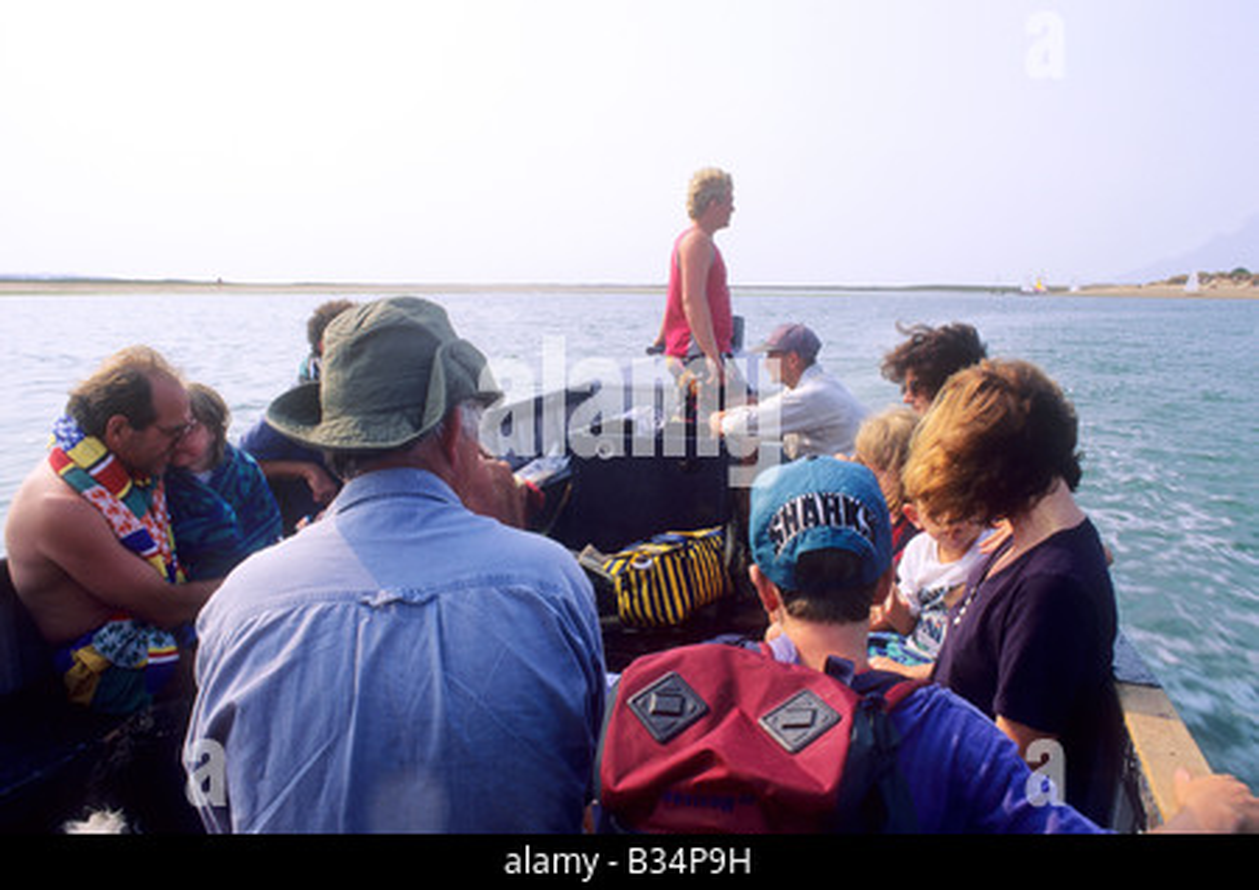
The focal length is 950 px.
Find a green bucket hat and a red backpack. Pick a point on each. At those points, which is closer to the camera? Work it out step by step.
Green bucket hat: at (384, 379), depth ≈ 122.6 cm
Red backpack: at (751, 745), depth ≈ 98.3 cm
Depths: 98.3 < 122.6
Answer: red backpack
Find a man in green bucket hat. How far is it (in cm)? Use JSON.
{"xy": [398, 622], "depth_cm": 103.0}
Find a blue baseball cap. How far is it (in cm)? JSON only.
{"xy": [818, 516], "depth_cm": 120.8}
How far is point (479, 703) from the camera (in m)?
1.004
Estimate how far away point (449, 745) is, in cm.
98.3
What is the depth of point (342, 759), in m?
0.980
